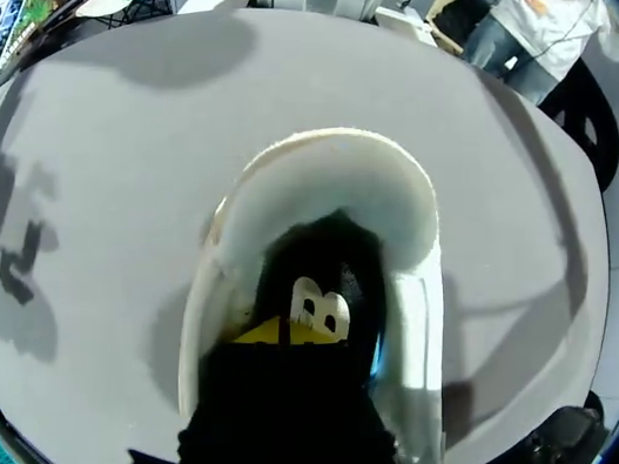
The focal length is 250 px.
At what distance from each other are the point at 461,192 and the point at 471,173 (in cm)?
2.9

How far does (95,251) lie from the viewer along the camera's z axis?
12.9 cm

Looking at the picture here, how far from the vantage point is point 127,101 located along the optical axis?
15.2 cm

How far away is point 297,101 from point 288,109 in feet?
0.038

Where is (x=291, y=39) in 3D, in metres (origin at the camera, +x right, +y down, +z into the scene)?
(-0.014, -0.188, 0.190)

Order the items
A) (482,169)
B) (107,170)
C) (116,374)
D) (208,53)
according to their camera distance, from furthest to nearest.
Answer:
(482,169)
(208,53)
(107,170)
(116,374)

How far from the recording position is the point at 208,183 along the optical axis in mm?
151

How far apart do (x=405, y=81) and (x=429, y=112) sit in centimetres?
4.0

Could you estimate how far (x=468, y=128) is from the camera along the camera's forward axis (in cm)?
20.1

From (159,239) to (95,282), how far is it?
0.064 m

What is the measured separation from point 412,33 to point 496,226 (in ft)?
2.455

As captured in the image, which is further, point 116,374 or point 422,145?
point 422,145

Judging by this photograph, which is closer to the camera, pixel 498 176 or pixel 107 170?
pixel 107 170

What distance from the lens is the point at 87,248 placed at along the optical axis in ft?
0.418

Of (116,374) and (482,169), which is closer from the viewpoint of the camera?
(116,374)

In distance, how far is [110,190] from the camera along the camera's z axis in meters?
0.138

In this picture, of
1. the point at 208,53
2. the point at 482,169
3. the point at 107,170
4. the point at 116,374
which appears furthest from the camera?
the point at 482,169

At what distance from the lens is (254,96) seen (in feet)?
0.555

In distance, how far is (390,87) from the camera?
0.193 metres

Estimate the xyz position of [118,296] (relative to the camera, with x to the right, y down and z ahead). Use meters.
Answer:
(-0.128, 0.044, 0.127)

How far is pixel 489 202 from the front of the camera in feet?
0.613

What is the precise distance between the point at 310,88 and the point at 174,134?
0.370ft

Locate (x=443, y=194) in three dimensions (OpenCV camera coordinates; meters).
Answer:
(0.108, -0.030, 0.178)
